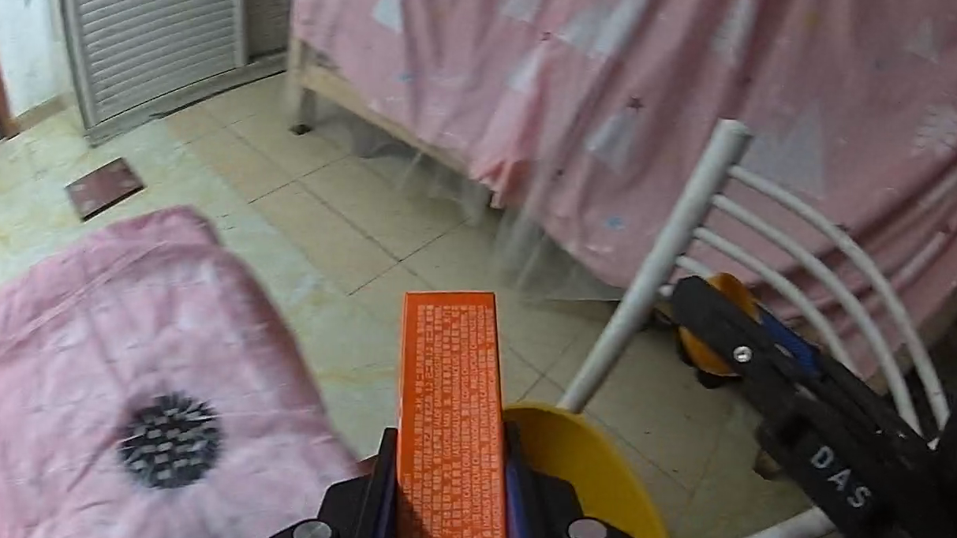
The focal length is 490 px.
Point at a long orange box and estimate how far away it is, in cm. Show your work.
Position in the image: (452, 495)
Edges: (398, 479), (504, 479)
Size in pixels = 504 - 398 = 106 px
Physical size ≈ 2.3 cm
Depth = focal length * physical size / size in pixels = 490 * 2.3 / 106 = 10.6 cm
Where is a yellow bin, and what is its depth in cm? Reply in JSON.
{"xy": [562, 446], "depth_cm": 39.5}
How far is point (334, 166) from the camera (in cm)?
158.7
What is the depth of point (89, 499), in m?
0.167
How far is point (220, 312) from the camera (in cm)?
24.2
